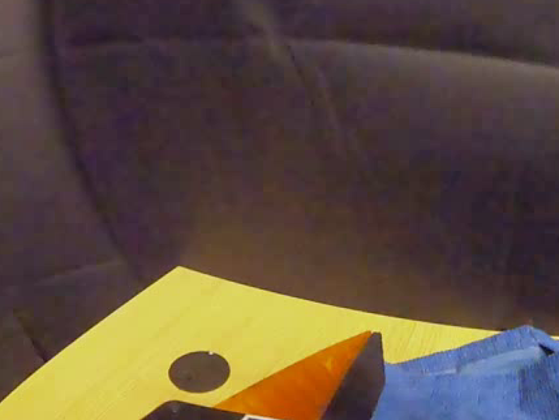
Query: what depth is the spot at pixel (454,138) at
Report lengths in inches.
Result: 9.6
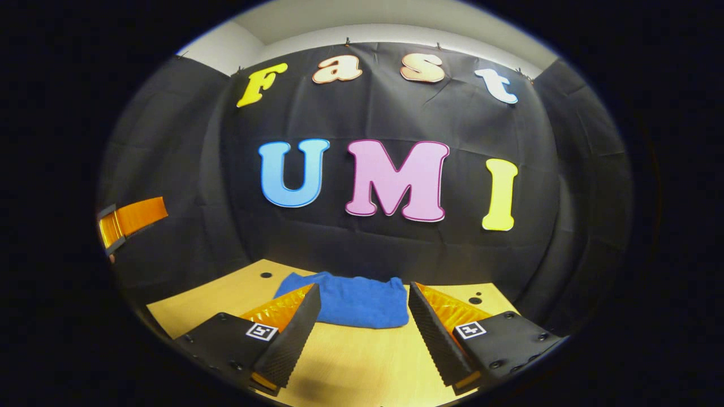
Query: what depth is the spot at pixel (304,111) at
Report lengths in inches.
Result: 25.9
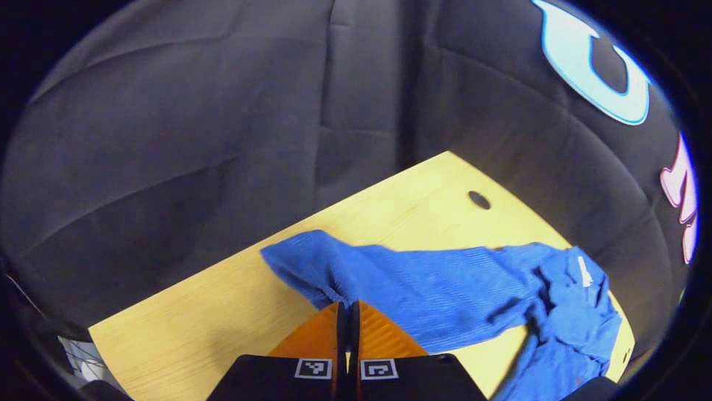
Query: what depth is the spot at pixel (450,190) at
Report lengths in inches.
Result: 16.0
